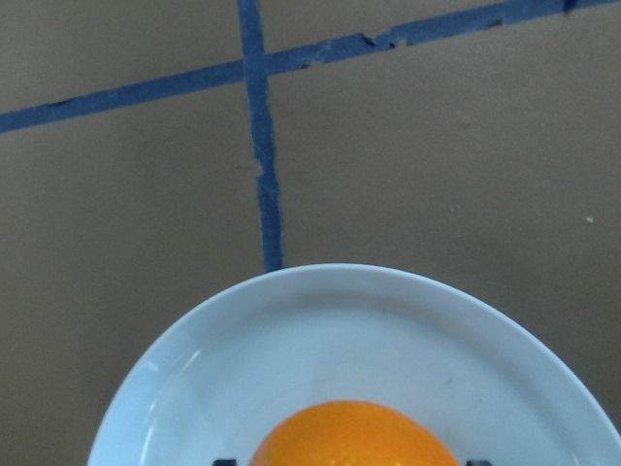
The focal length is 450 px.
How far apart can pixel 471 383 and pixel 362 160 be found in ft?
0.297

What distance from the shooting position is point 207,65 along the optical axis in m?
0.197

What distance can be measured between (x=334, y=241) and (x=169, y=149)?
84 millimetres

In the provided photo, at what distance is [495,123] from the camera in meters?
0.169

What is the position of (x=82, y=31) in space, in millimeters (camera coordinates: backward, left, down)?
(-213, 109, -95)

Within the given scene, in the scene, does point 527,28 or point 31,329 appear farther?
point 31,329

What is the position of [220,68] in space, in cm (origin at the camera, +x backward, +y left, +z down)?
(-19.5, 3.9, -7.1)

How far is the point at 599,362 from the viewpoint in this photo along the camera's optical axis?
0.151 metres

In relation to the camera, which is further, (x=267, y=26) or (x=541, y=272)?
(x=267, y=26)

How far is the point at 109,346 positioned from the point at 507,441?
15.8 centimetres

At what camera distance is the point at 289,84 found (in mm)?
187

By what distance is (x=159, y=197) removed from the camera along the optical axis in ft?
0.636

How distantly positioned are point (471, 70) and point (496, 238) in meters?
0.066

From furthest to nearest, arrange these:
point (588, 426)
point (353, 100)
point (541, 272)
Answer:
1. point (353, 100)
2. point (541, 272)
3. point (588, 426)

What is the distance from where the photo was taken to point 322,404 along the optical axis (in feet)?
0.492

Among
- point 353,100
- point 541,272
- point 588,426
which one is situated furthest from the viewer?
point 353,100

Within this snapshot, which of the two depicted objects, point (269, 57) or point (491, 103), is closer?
point (491, 103)

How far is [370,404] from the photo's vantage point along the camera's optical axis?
0.525 feet

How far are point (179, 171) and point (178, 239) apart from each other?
29 mm

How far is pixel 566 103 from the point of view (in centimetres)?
16.4

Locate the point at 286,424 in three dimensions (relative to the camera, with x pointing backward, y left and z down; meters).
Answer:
(-0.147, 0.008, 0.063)

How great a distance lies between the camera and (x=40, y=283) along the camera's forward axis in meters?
0.201

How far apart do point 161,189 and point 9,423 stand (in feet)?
0.403
